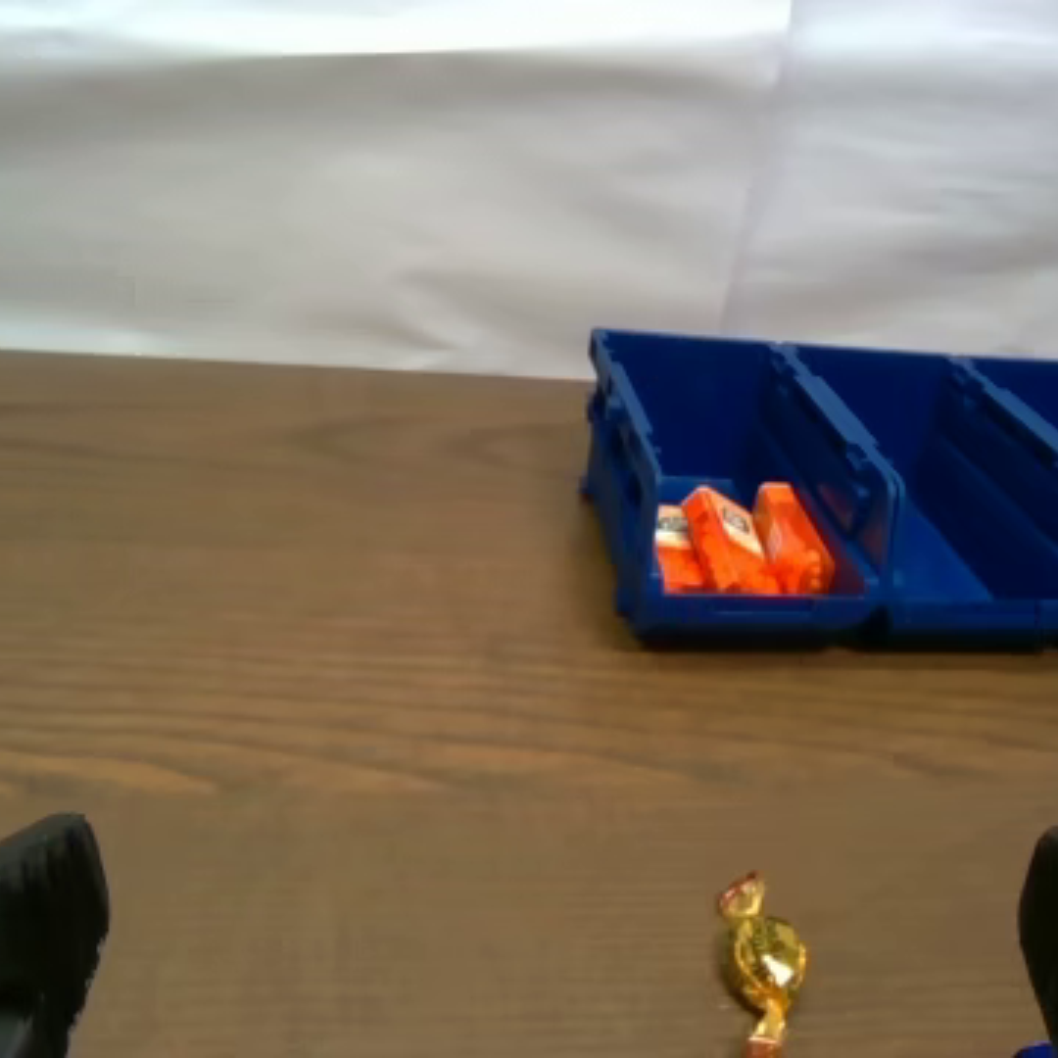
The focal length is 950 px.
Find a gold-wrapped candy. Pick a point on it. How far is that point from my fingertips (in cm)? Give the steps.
Where the fingertips would meet: at (548, 882), depth ≈ 9.7 cm
Gold-wrapped candy: at (762, 965), depth ≈ 26.2 cm
Ahead = object depth − fingertip depth = 26.2 − 9.7 = 16.5 cm
Right of the fingertips ≈ 5.9 cm
Down from the fingertips ≈ 8.4 cm
Distance = √(ahead² + right² + down²) = √(16.5² + 5.9² + 8.4²) = 19.4 cm
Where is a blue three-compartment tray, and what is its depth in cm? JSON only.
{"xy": [1038, 509], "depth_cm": 42.1}
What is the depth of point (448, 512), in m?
0.467
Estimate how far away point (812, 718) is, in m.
0.367
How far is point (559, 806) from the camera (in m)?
0.317
